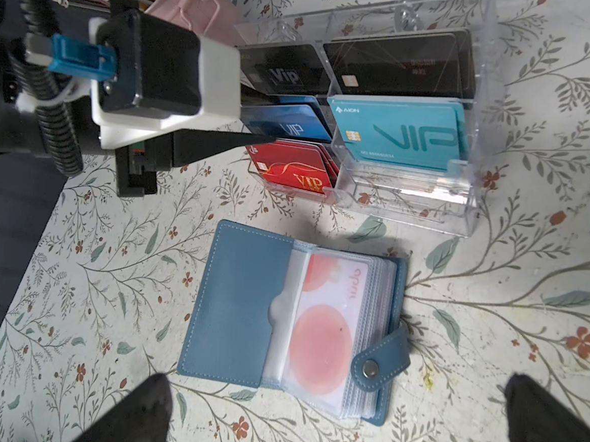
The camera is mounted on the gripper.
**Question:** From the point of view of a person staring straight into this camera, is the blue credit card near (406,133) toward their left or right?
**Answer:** left

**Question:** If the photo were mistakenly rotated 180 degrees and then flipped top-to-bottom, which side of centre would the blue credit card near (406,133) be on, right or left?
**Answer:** left

